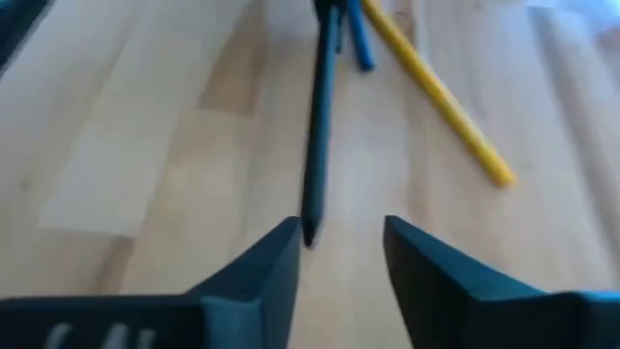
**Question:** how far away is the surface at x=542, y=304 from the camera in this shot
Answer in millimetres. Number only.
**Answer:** 41

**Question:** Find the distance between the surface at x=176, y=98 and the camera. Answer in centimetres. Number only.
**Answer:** 16.5

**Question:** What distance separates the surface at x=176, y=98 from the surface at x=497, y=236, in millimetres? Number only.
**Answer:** 176

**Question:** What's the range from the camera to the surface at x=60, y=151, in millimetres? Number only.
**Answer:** 145

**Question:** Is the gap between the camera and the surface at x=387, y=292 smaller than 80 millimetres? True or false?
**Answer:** false

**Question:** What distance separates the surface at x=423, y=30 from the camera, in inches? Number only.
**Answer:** 8.2

